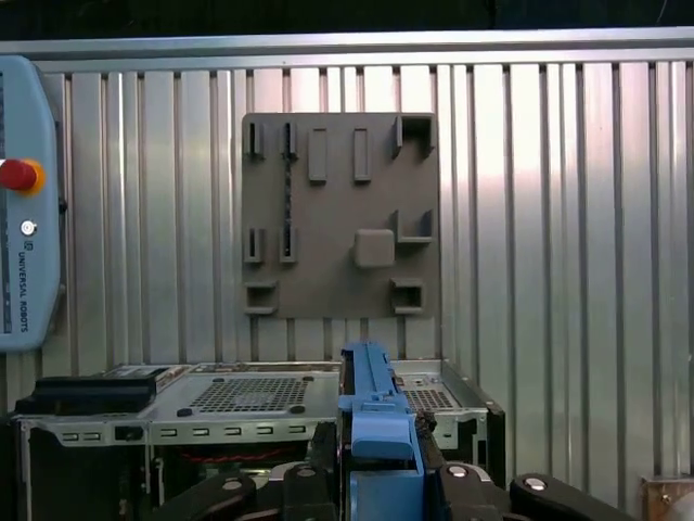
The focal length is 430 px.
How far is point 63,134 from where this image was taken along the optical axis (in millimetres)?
457

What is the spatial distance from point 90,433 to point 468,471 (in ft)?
0.920

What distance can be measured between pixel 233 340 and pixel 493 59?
1.350 ft

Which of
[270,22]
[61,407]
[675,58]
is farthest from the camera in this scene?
[270,22]

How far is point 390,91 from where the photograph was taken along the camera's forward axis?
460mm

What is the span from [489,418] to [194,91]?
425 mm

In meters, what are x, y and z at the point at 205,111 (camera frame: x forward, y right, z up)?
(0.458, -0.150, 0.166)

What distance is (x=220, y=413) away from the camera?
30.7 centimetres

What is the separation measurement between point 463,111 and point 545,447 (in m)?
0.375

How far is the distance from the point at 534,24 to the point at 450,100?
1094 mm

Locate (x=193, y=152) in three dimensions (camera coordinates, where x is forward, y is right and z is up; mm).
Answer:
(459, -163, 122)

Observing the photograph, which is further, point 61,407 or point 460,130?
point 460,130

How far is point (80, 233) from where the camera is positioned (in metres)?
0.460

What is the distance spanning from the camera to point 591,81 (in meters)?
0.459

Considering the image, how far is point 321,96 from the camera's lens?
462mm

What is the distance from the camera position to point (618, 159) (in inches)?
18.19

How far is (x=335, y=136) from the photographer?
0.449 metres

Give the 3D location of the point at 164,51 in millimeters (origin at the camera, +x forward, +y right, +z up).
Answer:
(458, -195, 231)

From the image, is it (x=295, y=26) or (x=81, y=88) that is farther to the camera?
(x=295, y=26)

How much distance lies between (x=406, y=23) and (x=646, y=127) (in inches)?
39.10

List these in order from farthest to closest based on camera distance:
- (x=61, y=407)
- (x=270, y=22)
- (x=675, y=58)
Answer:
1. (x=270, y=22)
2. (x=675, y=58)
3. (x=61, y=407)

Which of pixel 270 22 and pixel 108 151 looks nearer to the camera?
pixel 108 151

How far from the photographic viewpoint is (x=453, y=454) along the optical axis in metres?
0.298
